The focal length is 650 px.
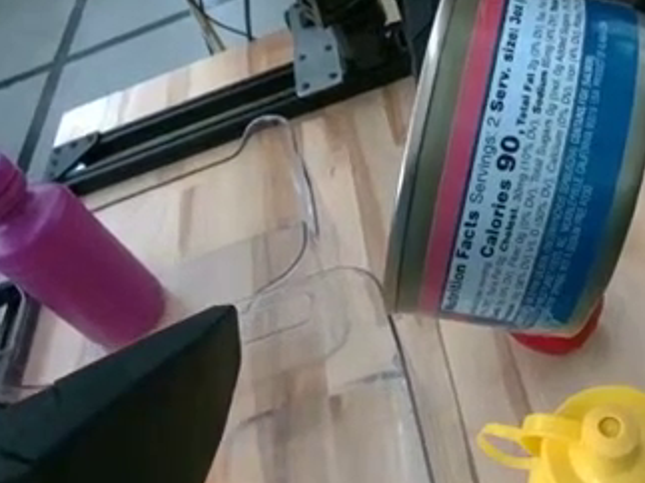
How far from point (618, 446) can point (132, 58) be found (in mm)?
2990

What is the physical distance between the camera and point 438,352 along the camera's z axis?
446 millimetres

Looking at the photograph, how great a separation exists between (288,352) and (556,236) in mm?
391

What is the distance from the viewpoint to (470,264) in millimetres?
128

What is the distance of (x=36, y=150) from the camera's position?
2.705 meters

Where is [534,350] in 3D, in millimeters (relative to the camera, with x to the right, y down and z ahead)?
(139, 72, 414)

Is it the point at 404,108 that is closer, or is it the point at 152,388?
the point at 152,388

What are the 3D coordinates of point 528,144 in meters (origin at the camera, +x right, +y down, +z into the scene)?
(0.038, -0.018, 0.116)

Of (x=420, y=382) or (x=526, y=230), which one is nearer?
(x=526, y=230)

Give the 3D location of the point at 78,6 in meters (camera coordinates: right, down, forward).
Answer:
(-1.247, -1.218, 3.487)

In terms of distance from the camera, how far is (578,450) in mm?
194

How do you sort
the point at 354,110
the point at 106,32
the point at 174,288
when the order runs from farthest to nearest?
1. the point at 106,32
2. the point at 354,110
3. the point at 174,288

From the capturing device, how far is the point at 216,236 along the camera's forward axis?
0.608m

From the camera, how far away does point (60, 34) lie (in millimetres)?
3338

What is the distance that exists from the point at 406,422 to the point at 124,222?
377 millimetres

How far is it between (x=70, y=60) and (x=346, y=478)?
121.43 inches

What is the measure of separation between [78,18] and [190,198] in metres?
3.137

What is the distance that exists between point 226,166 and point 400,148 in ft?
0.604

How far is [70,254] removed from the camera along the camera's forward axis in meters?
0.494

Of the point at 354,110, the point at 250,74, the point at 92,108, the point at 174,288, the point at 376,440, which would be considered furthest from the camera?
the point at 92,108

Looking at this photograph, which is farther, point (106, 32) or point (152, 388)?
point (106, 32)

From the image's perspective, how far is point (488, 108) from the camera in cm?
11.7

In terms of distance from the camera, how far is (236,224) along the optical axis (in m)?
0.607
